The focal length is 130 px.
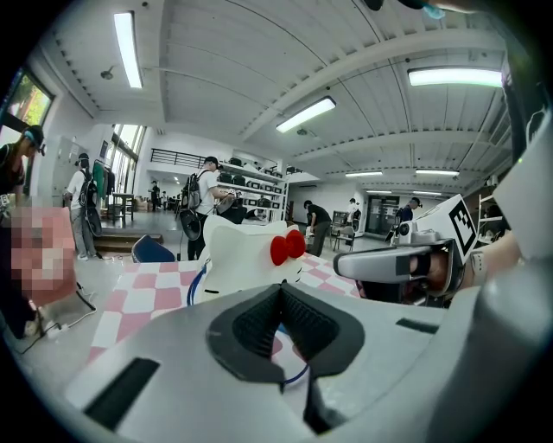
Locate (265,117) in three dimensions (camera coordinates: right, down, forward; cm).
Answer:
(-23.9, -209.5, 223.4)

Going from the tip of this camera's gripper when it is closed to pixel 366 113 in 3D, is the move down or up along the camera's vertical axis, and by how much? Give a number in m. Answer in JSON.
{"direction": "up", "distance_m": 1.985}

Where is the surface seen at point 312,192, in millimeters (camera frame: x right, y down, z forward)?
(1666, -1345, 6049)

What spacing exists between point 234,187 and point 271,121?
172.3 cm

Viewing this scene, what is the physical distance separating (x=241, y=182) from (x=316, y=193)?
4043 millimetres

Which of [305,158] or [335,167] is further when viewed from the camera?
[335,167]

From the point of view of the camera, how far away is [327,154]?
11.295 feet

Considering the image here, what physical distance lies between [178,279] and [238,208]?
1.838 metres

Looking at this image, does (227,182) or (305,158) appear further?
(305,158)

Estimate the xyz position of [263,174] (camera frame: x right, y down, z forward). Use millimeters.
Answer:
(-346, -1186, 3224)

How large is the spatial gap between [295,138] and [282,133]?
1.364 ft

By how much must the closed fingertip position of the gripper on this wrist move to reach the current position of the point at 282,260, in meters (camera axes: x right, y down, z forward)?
(0.003, 0.026, 0.141)

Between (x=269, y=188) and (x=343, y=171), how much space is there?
346.2 centimetres

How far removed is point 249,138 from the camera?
3.294 m

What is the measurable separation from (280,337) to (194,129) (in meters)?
4.006

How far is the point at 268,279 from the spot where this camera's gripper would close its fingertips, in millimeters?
153

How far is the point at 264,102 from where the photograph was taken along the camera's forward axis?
1.910m

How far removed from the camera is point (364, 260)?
11.3 centimetres

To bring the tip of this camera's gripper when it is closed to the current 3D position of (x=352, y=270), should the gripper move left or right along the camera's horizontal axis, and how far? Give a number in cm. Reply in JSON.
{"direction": "right", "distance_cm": 7.0}

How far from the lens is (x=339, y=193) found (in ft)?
18.250

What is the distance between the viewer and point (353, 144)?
107.38 inches

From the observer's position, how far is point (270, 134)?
10.053ft

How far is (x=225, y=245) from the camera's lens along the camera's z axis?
19.5 centimetres

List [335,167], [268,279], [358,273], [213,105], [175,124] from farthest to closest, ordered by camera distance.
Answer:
[335,167]
[175,124]
[213,105]
[268,279]
[358,273]

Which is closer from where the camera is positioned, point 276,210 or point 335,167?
point 276,210

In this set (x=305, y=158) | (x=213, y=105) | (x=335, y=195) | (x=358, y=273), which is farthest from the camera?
(x=335, y=195)

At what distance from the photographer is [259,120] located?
238.7cm
